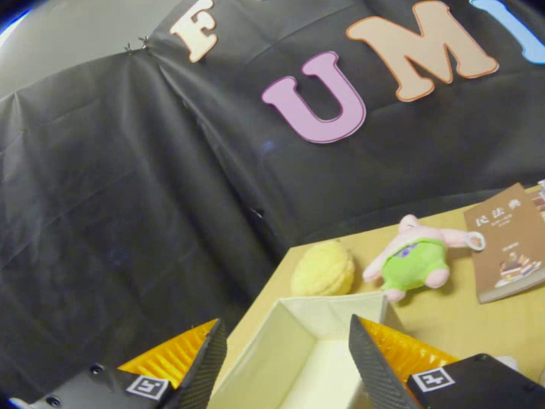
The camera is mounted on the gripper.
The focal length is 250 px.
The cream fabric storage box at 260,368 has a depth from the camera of 0.30 metres.
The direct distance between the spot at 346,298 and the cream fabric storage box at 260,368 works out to 0.19 metres.
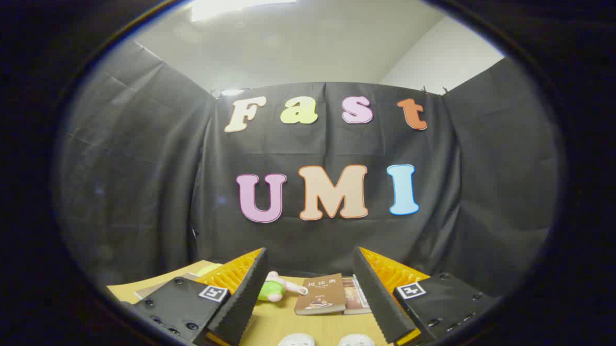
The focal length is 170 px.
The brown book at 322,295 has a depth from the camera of 0.45 metres.
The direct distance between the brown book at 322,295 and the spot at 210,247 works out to 0.82 metres.
